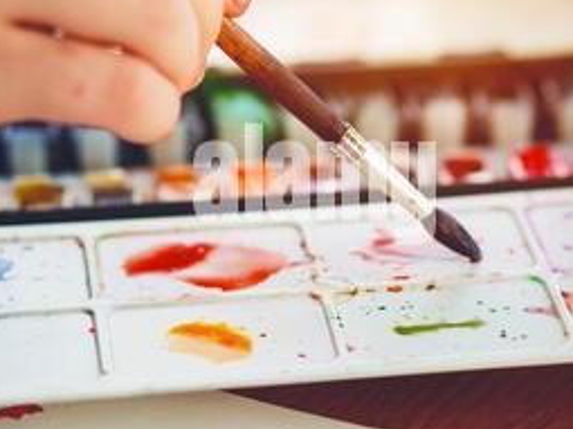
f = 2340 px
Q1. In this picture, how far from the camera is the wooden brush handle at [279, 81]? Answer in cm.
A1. It's about 51.5 centimetres away.

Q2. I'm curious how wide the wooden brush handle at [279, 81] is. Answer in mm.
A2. I'd estimate 7 millimetres.

